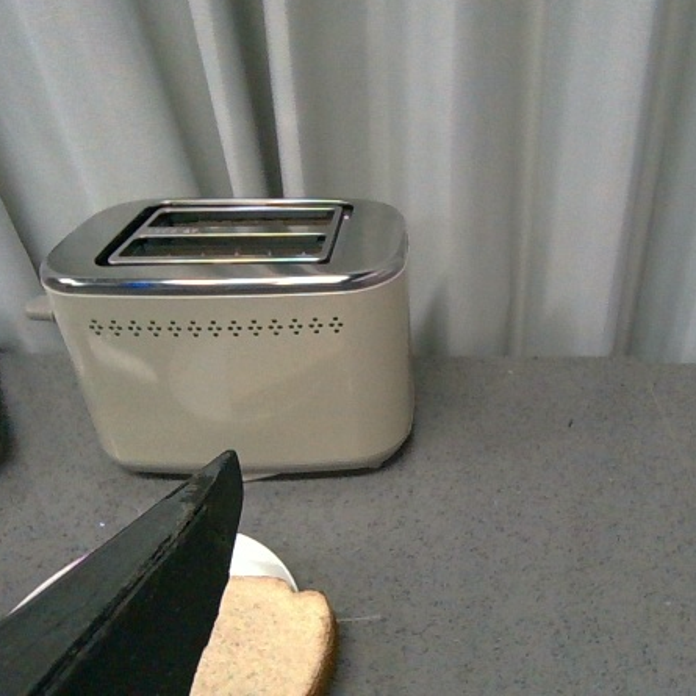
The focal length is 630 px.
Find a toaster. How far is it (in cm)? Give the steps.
Position in the image: (229, 338)
Edges: (64, 341), (408, 334)
Size in pixels = √((408 - 64)² + (341 - 334)²) = 344 px
Actual size ≈ 23.6 cm
Depth = focal length × actual size / size in pixels = 630 × 23.6 / 344 = 43.2 cm
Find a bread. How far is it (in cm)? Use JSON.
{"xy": [265, 638], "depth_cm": 34.6}
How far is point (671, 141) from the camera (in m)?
0.571
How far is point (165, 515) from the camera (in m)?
0.081
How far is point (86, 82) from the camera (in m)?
0.505
